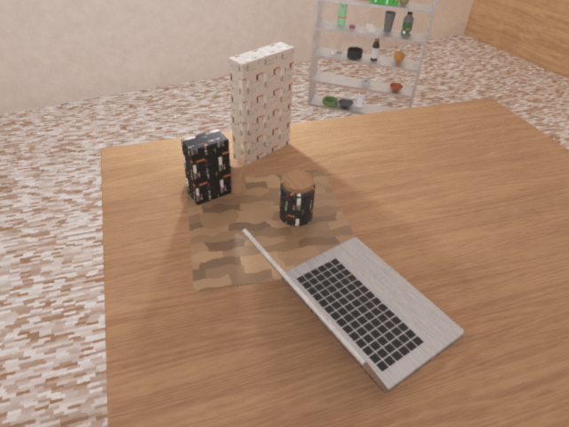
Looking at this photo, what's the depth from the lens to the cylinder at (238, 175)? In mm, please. 1160 mm
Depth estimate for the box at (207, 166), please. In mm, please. 1100 mm
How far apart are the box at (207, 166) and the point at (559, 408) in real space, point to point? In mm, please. 876 mm
